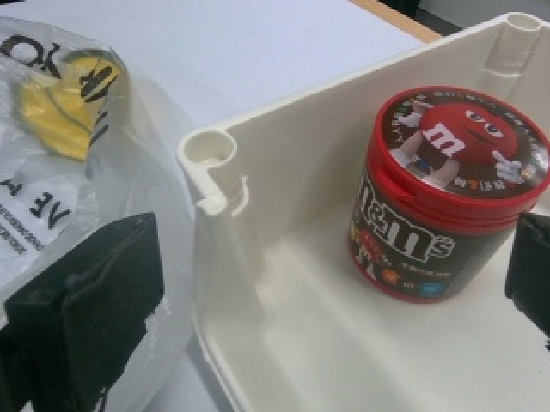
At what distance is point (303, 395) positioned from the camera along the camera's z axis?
0.482 ft

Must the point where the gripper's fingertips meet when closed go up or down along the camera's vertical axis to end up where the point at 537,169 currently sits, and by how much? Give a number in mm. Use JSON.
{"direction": "up", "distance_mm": 19}

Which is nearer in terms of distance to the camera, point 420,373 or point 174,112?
point 420,373

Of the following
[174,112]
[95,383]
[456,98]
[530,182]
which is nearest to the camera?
[95,383]

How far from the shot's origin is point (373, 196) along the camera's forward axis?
0.462 ft

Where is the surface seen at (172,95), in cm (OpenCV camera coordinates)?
(-7.2, -7.9, 27.2)

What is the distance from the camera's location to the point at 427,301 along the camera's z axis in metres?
0.17

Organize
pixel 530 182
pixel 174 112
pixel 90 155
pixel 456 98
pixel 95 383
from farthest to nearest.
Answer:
pixel 174 112 → pixel 90 155 → pixel 456 98 → pixel 530 182 → pixel 95 383

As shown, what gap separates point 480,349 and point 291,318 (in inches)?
3.29

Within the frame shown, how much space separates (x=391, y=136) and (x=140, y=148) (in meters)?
0.10

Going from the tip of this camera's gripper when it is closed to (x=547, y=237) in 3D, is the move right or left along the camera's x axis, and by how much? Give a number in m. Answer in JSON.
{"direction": "right", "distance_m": 0.040}

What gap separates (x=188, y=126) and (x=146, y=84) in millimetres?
59

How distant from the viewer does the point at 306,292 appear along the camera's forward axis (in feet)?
0.57

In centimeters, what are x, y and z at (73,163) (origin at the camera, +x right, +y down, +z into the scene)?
(-11.7, -2.5, 22.6)

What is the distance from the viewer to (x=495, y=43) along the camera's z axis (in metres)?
0.18

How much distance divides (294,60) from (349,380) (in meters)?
0.24

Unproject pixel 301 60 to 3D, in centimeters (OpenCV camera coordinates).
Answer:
(2.2, -11.7, 30.0)

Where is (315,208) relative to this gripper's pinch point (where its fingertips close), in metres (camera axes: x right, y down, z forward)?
(0.004, -0.005, 0.079)

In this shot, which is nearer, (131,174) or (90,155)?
(131,174)

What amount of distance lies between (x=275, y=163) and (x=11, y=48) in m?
0.23

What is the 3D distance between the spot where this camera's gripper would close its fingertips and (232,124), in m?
0.05

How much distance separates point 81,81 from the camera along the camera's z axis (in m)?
0.25

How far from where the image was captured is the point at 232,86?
279 mm

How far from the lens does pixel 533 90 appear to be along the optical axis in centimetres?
18.9

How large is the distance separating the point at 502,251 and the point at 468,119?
8.9 cm

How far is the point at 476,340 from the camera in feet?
0.52

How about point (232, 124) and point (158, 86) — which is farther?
point (158, 86)
